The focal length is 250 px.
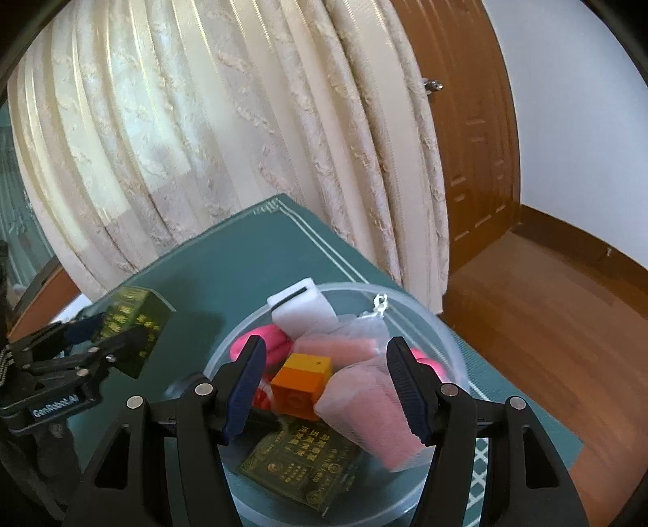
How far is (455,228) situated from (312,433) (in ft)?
3.947

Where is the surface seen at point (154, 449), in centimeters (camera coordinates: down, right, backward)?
(5.4, -5.3, -4.9)

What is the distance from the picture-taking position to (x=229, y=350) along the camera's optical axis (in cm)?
22.6

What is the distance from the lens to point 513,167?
43.41 inches

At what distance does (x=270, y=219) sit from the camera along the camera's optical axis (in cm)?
54.3

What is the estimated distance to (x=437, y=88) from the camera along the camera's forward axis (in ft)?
2.141

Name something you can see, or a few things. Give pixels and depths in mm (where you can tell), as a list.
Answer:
- cream curtain (203, 142): 502 mm
- clear plastic bowl (442, 339)
- brown wooden door (470, 142): 912 mm
- white block (300, 308): 203 mm

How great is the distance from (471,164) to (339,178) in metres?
0.799

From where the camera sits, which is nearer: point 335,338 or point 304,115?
point 335,338

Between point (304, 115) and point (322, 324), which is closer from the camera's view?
point (322, 324)

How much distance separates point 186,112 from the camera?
43.5 centimetres

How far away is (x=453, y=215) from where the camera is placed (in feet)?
3.473

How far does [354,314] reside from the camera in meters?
0.240

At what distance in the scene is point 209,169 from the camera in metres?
0.549

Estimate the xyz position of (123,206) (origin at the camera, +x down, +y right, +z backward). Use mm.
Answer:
(-185, -543, -492)

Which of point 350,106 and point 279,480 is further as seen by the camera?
point 350,106

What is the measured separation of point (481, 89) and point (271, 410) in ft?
4.763

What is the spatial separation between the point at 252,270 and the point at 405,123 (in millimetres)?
532
